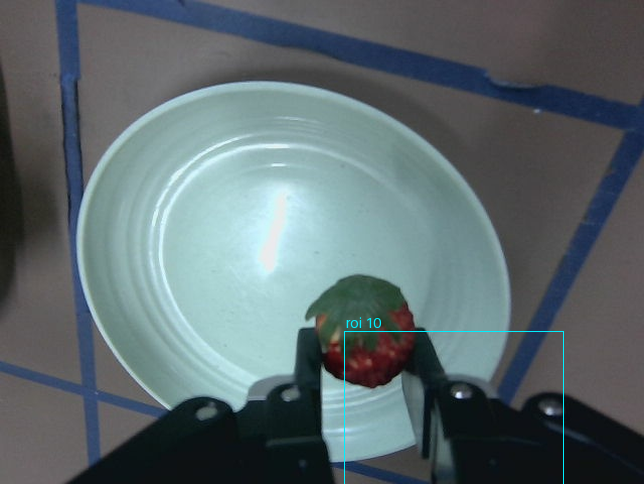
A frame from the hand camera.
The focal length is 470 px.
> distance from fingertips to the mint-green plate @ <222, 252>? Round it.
4 inches.
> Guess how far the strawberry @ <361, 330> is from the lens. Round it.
5 inches.
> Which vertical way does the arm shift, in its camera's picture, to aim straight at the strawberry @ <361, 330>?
Up.
